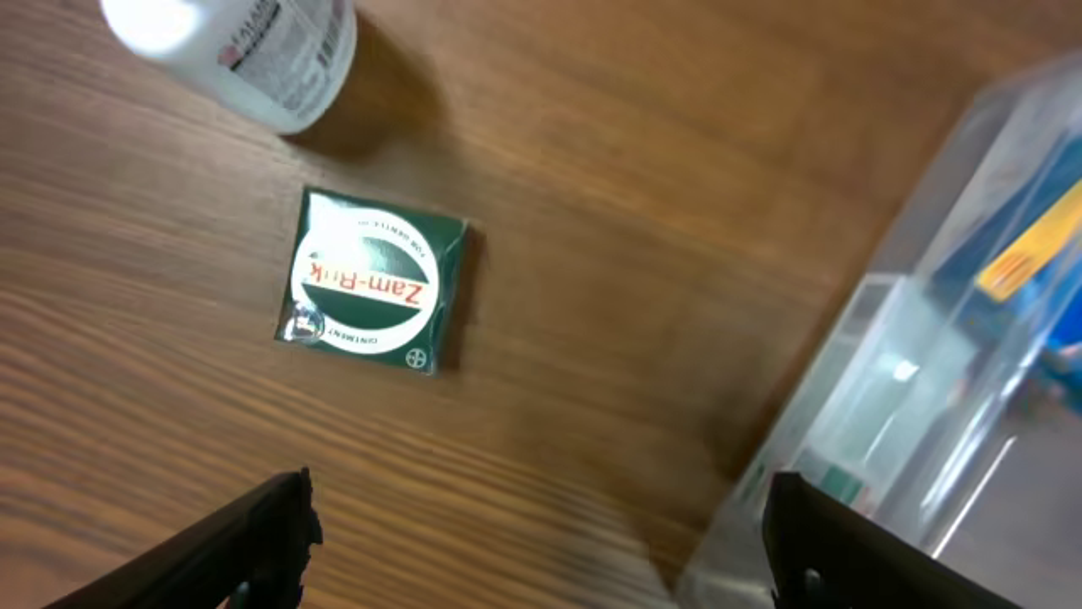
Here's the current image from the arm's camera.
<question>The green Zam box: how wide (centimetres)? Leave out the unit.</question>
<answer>6.1</answer>
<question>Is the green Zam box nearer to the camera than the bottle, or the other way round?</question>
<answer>bottle</answer>
